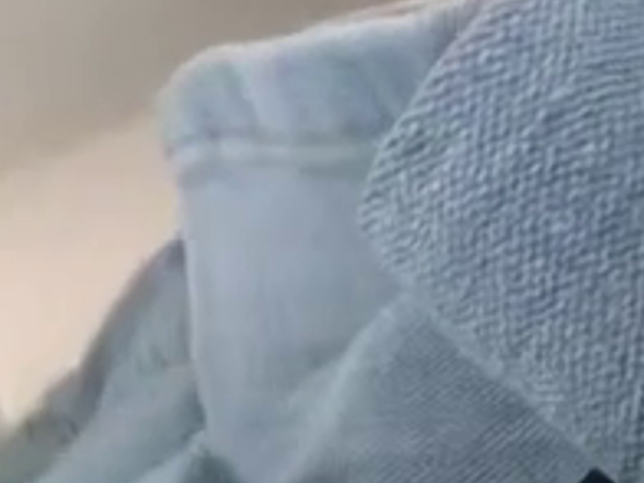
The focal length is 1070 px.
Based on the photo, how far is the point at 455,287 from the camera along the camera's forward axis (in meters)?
0.092

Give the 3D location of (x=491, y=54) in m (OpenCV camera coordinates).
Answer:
(0.015, -0.016, 0.092)

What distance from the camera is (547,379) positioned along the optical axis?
88 mm

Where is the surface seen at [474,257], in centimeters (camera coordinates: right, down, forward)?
(1.3, 0.1, 9.1)

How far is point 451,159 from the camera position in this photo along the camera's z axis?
0.302 feet

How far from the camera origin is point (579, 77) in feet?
0.294

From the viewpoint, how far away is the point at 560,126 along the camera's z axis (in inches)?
3.51

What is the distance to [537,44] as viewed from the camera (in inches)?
3.57

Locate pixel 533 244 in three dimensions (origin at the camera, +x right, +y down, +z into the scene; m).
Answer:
(0.018, 0.000, 0.089)

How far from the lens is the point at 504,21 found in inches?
3.64

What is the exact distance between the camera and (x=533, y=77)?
9.0cm

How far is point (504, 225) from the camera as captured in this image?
0.090 m
